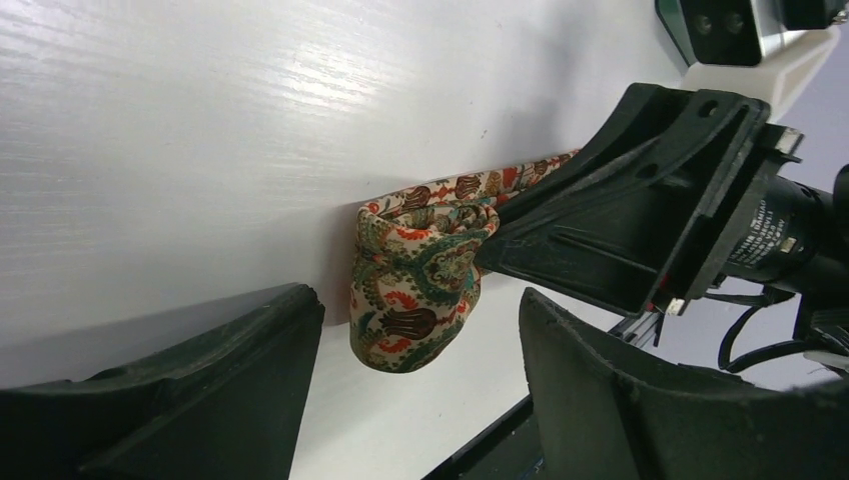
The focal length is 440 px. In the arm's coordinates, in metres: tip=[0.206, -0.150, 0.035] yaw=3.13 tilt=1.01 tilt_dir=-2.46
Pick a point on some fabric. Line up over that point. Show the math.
Fabric: pixel (422, 282)
Where the gripper would land: (416, 293)
Offset right in the image: about -0.001 m
Offset up in the image: about 0.005 m
Image right, in the arm's axes = (cos(yaw), sin(yaw)) = (cos(3.13), sin(3.13)) = (-1.000, 0.012)
Image up, in the arm's axes = (-sin(yaw), cos(yaw)) = (-0.012, -1.000)
Move = offset right * image right + offset up * image up = -0.001 * (-1.000, 0.012) + 0.005 * (-0.012, -1.000) = (0.001, -0.005) m
New position = tip + move = (0.206, -0.150) + (0.001, -0.005) = (0.207, -0.155) m
Distance to move = sqrt(0.001^2 + (-0.005)^2) = 0.005 m
Lined up before moving (within 0.02 m)? 0.005 < 0.02, so yes
